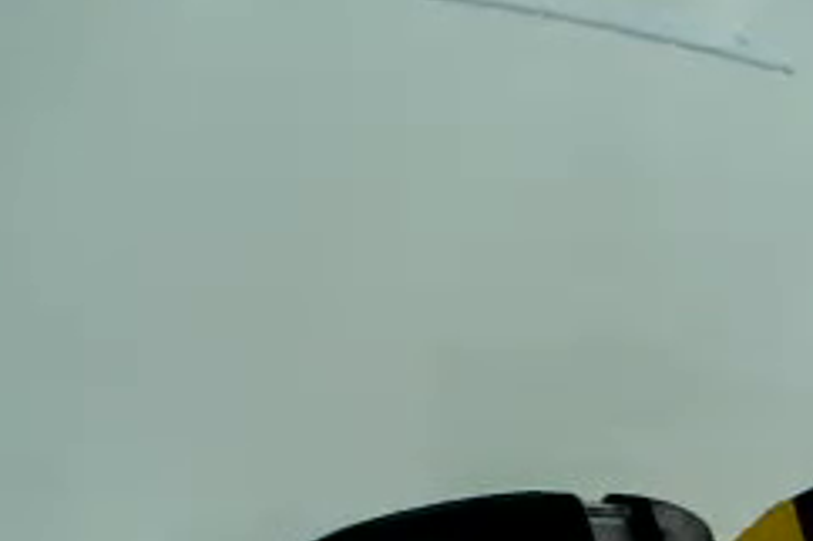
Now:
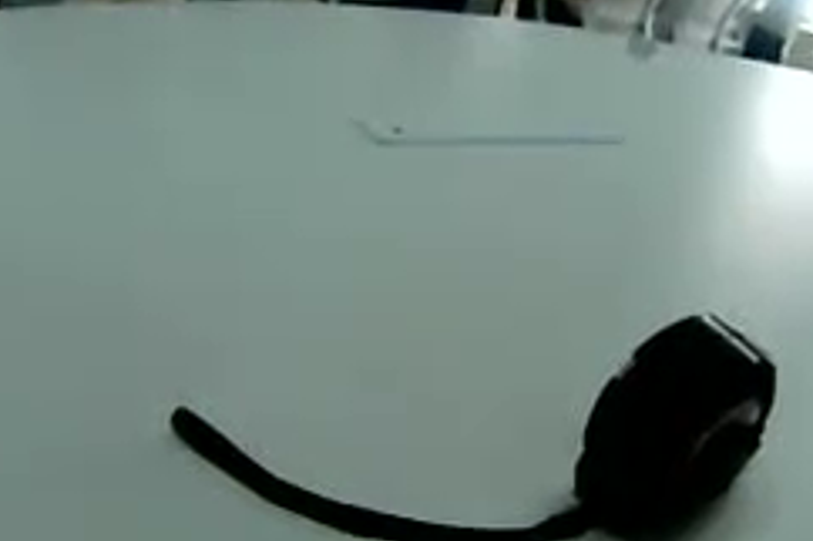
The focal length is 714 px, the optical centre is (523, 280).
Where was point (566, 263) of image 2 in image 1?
[607, 213]
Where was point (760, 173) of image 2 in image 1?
out of view
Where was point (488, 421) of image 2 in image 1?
[240, 474]
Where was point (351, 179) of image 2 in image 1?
[356, 27]
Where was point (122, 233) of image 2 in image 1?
[2, 49]
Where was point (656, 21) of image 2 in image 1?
out of view
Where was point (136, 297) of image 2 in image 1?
out of view
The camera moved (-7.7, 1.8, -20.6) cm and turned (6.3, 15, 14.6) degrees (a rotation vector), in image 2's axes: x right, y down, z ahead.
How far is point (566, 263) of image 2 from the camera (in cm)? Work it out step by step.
In image 1: (607, 213)
Lens distortion: small
With the camera's turn undone = (607, 213) rotated by (-6.3, -15, -14.6) degrees = (411, 296)
Disparity in x = 411 - 566 = -155 px
Pixels from centre = 411 - 523 = -112 px
Depth = (focal length * move right - pixels from centre * move ahead) / disparity = (714 * (-7.7) - (-112) * (-20.6)) / (-155) = (-5497.8 - 2307.2) / (-155) = -7805 / (-155) = 50.4 cm
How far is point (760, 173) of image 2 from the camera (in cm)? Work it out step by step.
In image 1: out of view, so can't triangulate
Depth: about 83.9 cm
